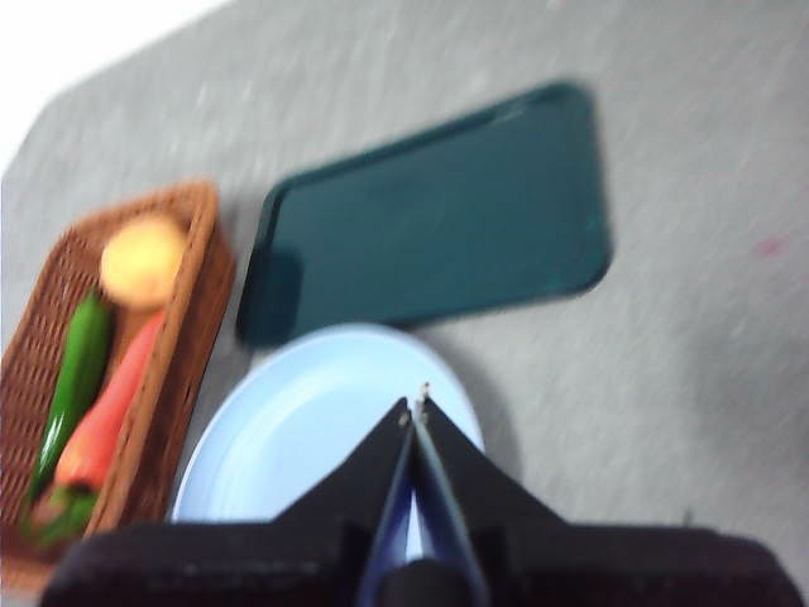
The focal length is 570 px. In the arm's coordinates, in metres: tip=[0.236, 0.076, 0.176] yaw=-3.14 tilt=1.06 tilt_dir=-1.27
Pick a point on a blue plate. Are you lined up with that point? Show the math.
Blue plate: pixel (316, 436)
Going straight down, the gripper lands at: (592, 574)
Offset right in the image: about -0.153 m
Offset up in the image: about 0.086 m
Image right, in the arm's axes = (cos(yaw), sin(yaw)) = (cos(-3.14), sin(-3.14)) = (-1.000, -0.002)
Image up, in the arm's axes = (-sin(yaw), cos(yaw)) = (0.002, -1.000)
Move = offset right * image right + offset up * image up = -0.153 * (-1.000, -0.002) + 0.086 * (0.002, -1.000) = (0.153, -0.086) m
Target = tip + move = (0.236, 0.076) + (0.153, -0.086) = (0.389, -0.010) m
Distance to move = sqrt(0.153^2 + (-0.086)^2) = 0.176 m
Lined up (within 0.02 m)? 0.176 >= 0.02, so no
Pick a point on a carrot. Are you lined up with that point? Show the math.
Carrot: pixel (113, 405)
Going straight down, the gripper lands at: (592, 574)
Offset right in the image: about -0.289 m
Offset up in the image: about 0.115 m
Image right, in the arm's axes = (cos(yaw), sin(yaw)) = (cos(-3.14), sin(-3.14)) = (-1.000, -0.002)
Image up, in the arm's axes = (-sin(yaw), cos(yaw)) = (0.002, -1.000)
Move = offset right * image right + offset up * image up = -0.289 * (-1.000, -0.002) + 0.115 * (0.002, -1.000) = (0.289, -0.114) m
Target = tip + move = (0.236, 0.076) + (0.289, -0.114) = (0.525, -0.038) m
Distance to move = sqrt(0.289^2 + (-0.114)^2) = 0.311 m
Lined up (within 0.02 m)? 0.311 >= 0.02, so no
